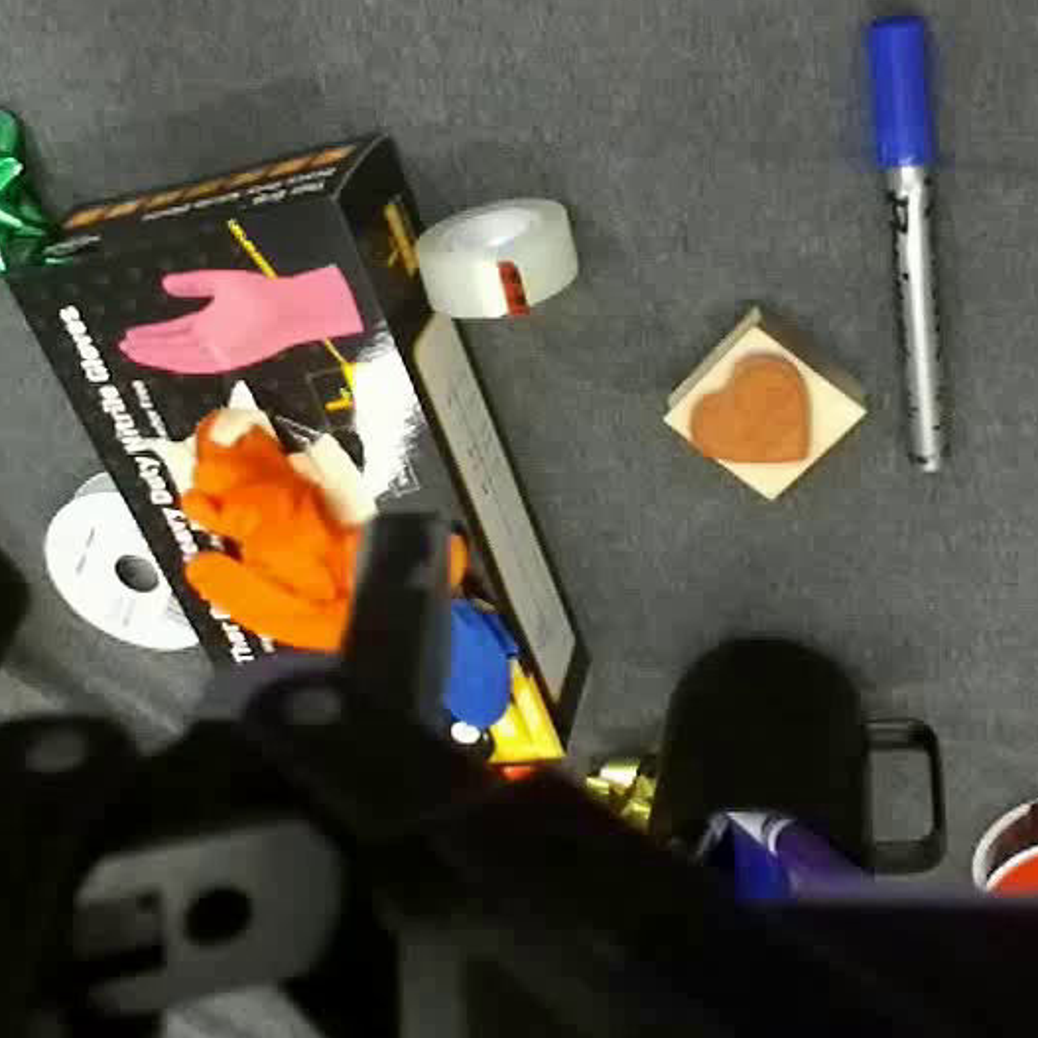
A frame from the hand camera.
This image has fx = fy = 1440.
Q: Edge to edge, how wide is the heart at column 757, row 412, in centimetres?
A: 4.2 cm
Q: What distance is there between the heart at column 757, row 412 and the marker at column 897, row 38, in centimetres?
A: 14.1 cm
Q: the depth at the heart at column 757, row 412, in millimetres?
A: 517 mm
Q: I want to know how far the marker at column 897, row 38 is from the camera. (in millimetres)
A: 441 mm
